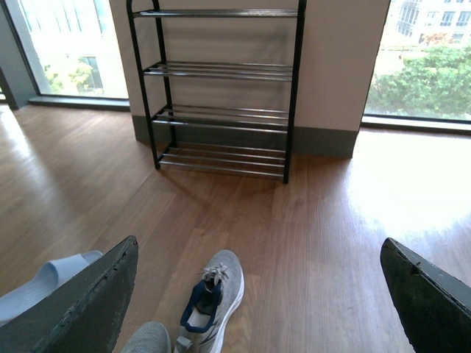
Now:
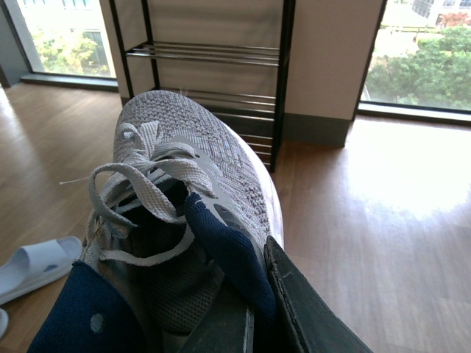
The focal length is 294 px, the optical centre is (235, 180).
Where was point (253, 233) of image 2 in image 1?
moved
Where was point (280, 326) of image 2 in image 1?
on the gripper
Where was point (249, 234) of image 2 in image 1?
moved
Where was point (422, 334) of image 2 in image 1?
hidden
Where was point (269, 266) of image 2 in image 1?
on the gripper
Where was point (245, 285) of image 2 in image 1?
on the gripper
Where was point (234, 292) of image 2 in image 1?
on the gripper
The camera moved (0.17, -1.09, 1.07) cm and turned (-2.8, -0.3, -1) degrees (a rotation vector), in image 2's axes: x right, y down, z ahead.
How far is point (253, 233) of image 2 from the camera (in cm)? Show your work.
Same point in image 1: it moved, so can't triangulate
Estimated depth ≈ 9.2 cm
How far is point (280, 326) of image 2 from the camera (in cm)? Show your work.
Same point in image 1: it moves with the camera, so can't triangulate
Estimated depth ≈ 7.0 cm
